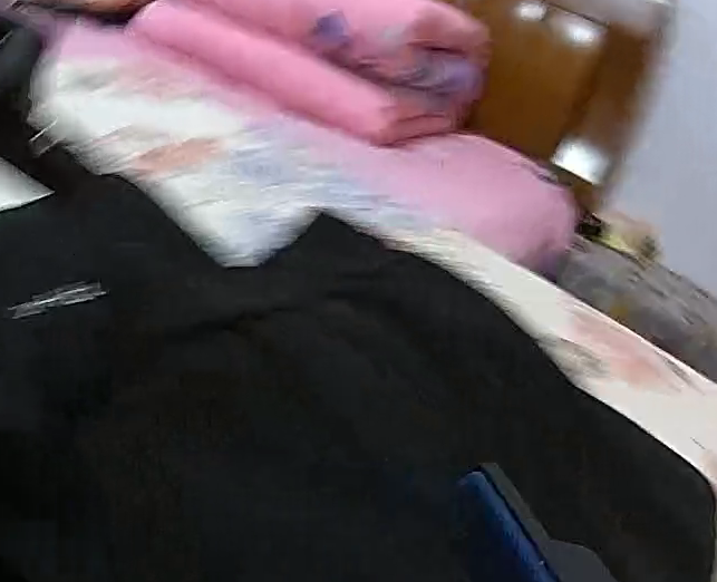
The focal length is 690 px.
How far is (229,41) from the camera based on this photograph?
130.7 cm

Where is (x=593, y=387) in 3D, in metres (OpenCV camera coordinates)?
(0.153, 0.060, 0.421)

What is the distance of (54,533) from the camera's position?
0.171 metres

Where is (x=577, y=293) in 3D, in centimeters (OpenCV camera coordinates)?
(47.9, 0.5, 144.8)

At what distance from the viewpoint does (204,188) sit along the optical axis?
0.484m

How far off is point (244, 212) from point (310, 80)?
85.4cm

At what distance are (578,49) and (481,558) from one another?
1661 millimetres

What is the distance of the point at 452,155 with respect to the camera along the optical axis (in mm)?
1374

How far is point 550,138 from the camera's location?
1610mm

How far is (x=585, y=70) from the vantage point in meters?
1.551

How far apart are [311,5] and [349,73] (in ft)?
0.493

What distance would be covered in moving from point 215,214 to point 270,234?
0.128ft

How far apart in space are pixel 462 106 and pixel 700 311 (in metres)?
0.749

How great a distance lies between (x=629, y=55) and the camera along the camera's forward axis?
153.8 centimetres

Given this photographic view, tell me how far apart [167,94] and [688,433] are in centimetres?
57.9

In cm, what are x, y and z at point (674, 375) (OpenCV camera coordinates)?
(25.1, 6.3, 49.8)

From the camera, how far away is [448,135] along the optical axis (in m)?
1.535

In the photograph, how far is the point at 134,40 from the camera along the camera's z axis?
54.89 inches
